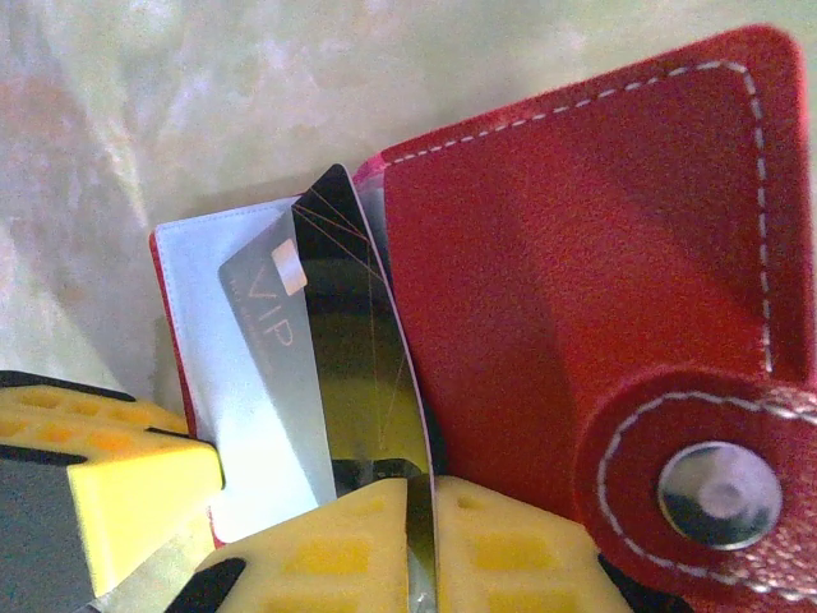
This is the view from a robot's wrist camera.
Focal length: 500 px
The separation between the fingertips and the dark credit card at pixel (345, 370) measures 1 inch.
The separation between the fingertips and the open card holder at pixel (575, 256) measures 2 inches.
